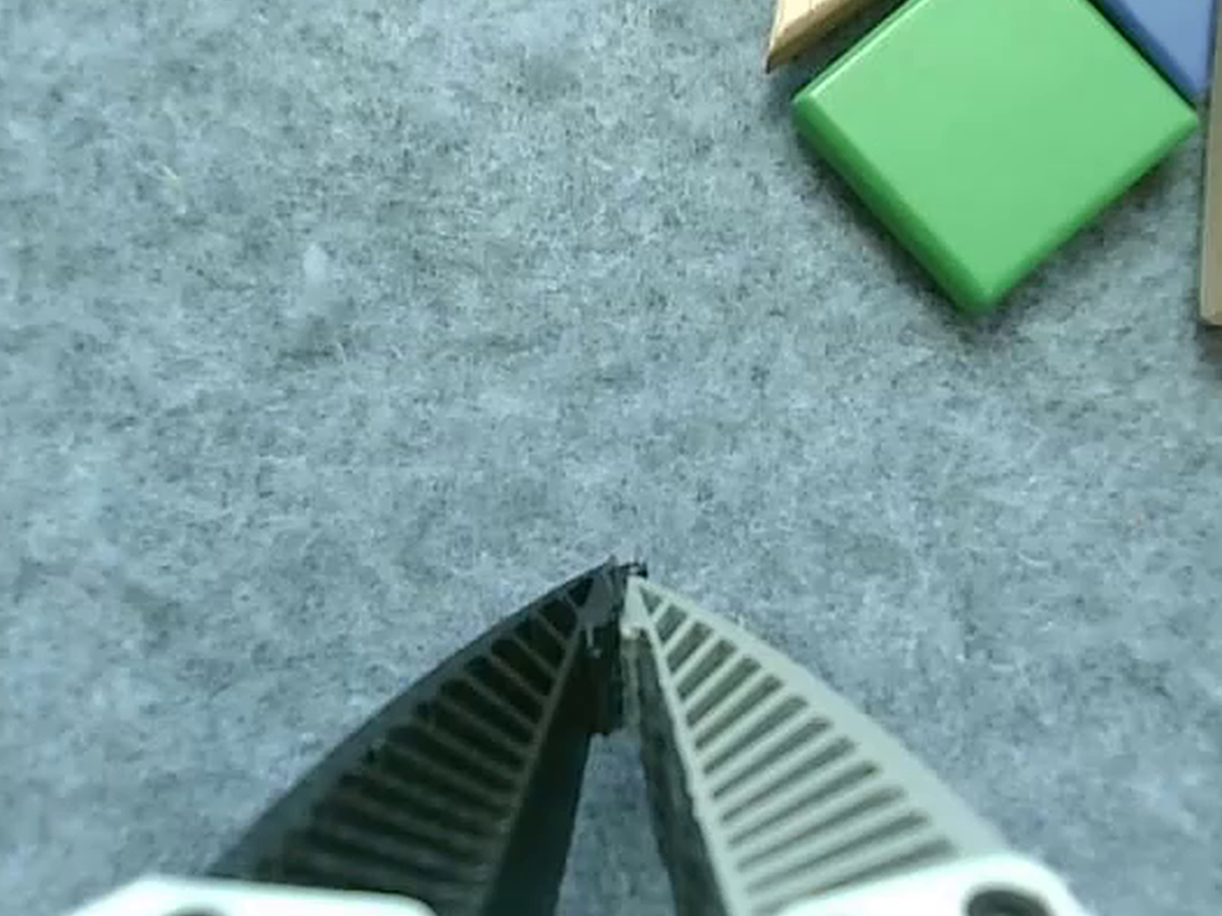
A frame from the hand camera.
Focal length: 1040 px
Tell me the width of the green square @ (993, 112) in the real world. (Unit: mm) 35 millimetres.
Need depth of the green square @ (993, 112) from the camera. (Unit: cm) 12.7 centimetres.
